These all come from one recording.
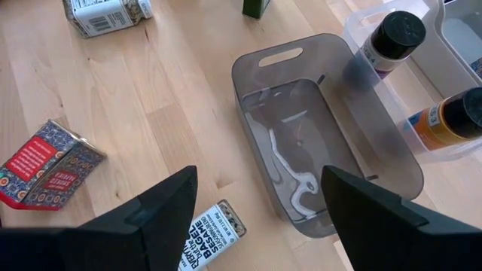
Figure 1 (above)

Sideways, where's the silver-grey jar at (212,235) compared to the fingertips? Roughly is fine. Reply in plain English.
About 0.04 metres left, I think.

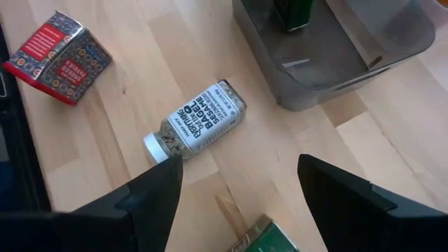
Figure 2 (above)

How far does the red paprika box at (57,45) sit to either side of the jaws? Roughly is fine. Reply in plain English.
0.18 metres left to line up with the red paprika box at (57,45).

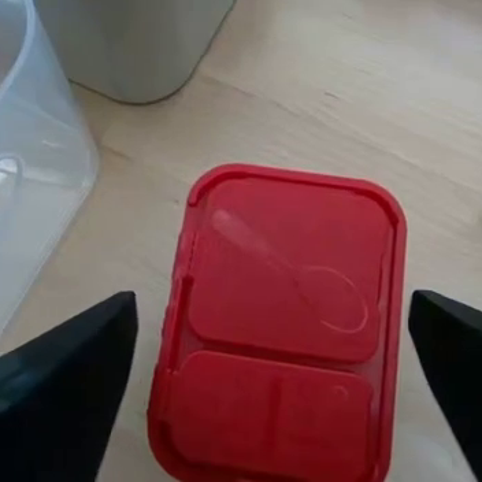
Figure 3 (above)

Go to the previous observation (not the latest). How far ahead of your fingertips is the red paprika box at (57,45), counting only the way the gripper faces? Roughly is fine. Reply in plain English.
Estimated 0.15 metres.

